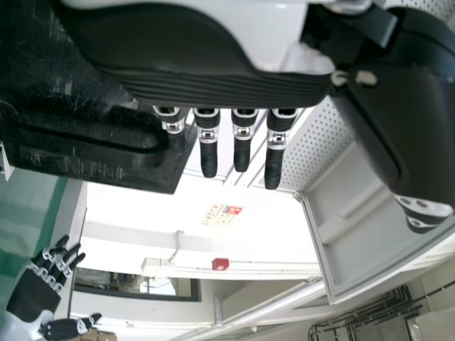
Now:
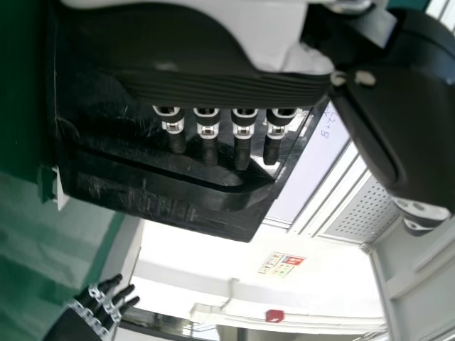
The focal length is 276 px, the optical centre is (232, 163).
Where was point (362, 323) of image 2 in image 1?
[305, 267]
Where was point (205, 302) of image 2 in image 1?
[154, 256]
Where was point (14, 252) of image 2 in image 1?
out of view
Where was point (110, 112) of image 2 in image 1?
[42, 92]
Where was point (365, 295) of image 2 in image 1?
[305, 241]
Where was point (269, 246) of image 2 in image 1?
[208, 198]
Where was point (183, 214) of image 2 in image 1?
[113, 173]
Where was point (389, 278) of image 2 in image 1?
[321, 224]
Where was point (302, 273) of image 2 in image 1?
[242, 221]
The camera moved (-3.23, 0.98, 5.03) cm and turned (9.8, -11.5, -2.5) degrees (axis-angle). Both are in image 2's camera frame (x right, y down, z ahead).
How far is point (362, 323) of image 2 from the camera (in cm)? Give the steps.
Match in image 1: (305, 267)
Lens distortion: too large to triangulate
Depth ≈ 141.2 cm
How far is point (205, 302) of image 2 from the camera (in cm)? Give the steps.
Match in image 1: (154, 256)
Lens distortion: too large to triangulate
Depth ≈ 132.9 cm
